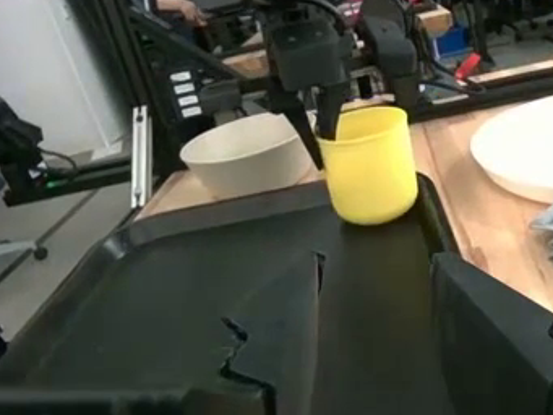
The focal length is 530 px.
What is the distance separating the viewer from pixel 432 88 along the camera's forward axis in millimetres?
759

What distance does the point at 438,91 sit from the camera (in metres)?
0.746

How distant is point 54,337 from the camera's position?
1.513ft

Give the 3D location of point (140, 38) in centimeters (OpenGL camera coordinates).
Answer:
(-18.6, 23.6, -75.7)

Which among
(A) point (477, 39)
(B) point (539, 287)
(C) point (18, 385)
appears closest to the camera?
(B) point (539, 287)

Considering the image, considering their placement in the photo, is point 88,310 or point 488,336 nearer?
point 488,336

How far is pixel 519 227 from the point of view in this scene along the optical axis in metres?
0.421

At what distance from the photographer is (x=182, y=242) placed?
0.576 metres

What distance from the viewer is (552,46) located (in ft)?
11.945

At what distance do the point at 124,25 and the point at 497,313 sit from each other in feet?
2.483

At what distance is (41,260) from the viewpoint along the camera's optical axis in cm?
292.4

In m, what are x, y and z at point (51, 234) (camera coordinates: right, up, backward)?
(-1.281, -0.151, -3.222)

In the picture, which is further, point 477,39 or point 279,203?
point 477,39

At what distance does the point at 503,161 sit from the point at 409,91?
0.222 meters

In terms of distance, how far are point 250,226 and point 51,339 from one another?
8.27 inches

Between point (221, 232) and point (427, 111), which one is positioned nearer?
point (221, 232)

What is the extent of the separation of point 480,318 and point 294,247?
419mm

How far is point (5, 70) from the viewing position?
13.316 feet

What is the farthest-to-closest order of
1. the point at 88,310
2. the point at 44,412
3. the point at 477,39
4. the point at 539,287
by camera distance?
the point at 477,39 > the point at 88,310 > the point at 539,287 > the point at 44,412

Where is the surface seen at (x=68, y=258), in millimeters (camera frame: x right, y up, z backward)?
(-1041, -257, -2838)

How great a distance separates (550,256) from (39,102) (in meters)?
4.301

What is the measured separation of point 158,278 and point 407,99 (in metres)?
0.418

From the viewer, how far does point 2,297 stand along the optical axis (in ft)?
8.625
